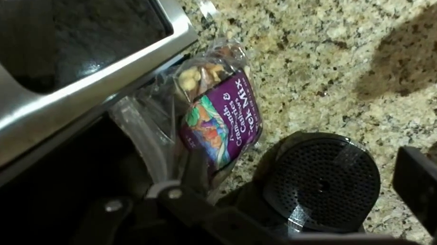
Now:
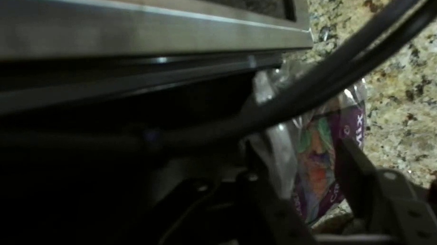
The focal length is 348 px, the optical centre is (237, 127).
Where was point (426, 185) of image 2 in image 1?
[317, 104]
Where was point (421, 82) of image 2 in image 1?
[283, 34]
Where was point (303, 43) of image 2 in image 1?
[187, 42]
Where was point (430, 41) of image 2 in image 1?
[278, 3]
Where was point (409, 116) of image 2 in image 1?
[286, 60]
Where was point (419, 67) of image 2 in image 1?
[278, 24]
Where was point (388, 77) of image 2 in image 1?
[261, 38]
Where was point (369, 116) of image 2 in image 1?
[260, 70]
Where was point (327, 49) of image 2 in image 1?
[212, 33]
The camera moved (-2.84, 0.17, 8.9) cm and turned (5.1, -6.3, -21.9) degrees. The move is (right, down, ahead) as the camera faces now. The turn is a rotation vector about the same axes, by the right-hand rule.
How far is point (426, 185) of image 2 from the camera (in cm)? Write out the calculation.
Match in image 1: (317, 104)
Lens distortion: small
Corrected for the turn = (317, 104) rotated by (-5.1, 6.3, 21.9) degrees = (355, 174)
Shift in x = 355 - 426 = -71 px
Pixels from centre = 355 - 237 = 118 px
Depth = (focal length × move right - pixels from centre × move ahead) / shift = (348 × (-2.84) - 118 × 8.9) / (-71) = (-988.32 - 1050.2) / (-71) = -2038.52 / (-71) = 28.7 cm
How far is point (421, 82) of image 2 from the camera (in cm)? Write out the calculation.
Match in image 1: (283, 34)
Lens distortion: small
Corrected for the turn = (283, 34) rotated by (-5.1, 6.3, 21.9) degrees = (347, 95)
Shift in x = 347 - 421 = -74 px
Pixels from centre = 347 - 237 = 110 px
Depth = (focal length × move right - pixels from centre × move ahead) / shift = (348 × (-2.84) - 110 × 8.9) / (-74) = (-988.32 - 979) / (-74) = -1967.32 / (-74) = 26.6 cm
